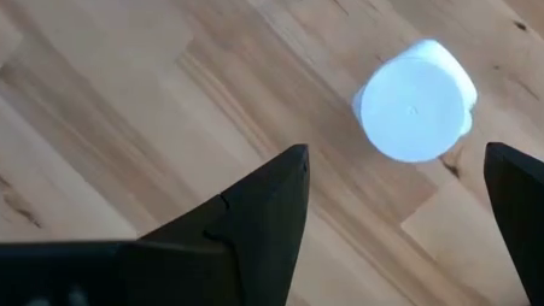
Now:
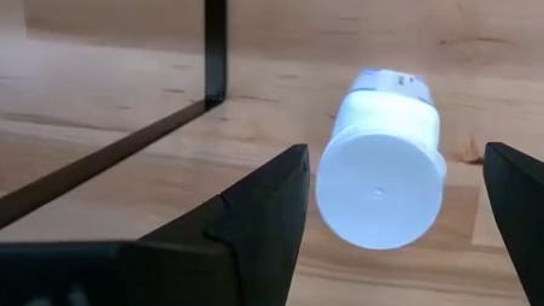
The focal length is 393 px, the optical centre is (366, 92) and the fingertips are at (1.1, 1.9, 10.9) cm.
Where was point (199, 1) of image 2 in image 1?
out of view
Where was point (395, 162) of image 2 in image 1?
[439, 97]
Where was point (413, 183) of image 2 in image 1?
[441, 117]
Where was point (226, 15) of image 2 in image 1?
out of view
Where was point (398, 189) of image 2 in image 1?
[426, 117]
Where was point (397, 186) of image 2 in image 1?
[427, 114]
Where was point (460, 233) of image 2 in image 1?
[396, 211]
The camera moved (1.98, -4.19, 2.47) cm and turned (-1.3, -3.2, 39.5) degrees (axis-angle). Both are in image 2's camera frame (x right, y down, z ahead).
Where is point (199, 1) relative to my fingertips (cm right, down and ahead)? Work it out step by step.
In image 1: out of view, so can't triangulate
Estimated depth ~ 19.8 cm
Right of the camera = (x - centre x) * depth / focal length = (199 - 366) * 19.8 / 393 = -8.4 cm
Down from the camera = (y - centre y) * depth / focal length = (1 - 92) * 19.8 / 393 = -4.6 cm
From the fingertips = (right, down, depth) - fingertips = (-8.4, -4.6, 19.8) - (1.1, 1.9, 10.9) = (-9.5, -6.5, 8.9) cm
Would the fingertips close on that exact spot? no
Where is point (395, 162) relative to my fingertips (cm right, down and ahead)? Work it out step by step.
In image 1: (439, 97)
Lens distortion: small
Corrected for the turn = (439, 97) rotated by (1.3, 3.2, -39.5) degrees = (444, 33)
Parallax in y = 33 - 162 = -129 px
Pixels from centre = 33 - 92 = -59 px
Depth = (focal length * move down - pixels from centre * move ahead) / parallax = (393 * (-4.19) - (-59) * 2.47) / (-129) = (-1646.67 - (-145.73)) / (-129) = -1500.94 / (-129) = 11.6 cm
Right of the camera = (x - centre x) * depth / focal length = (395 - 366) * 11.6 / 393 = 0.9 cm
Down from the camera = (y - centre y) * depth / focal length = (162 - 92) * 11.6 / 393 = 2.1 cm
From the fingertips = (right, down, depth) - fingertips = (0.9, 2.1, 11.6) - (1.1, 1.9, 10.9) = (-0.2, 0.2, 0.7) cm
Would the fingertips close on that exact spot? maybe
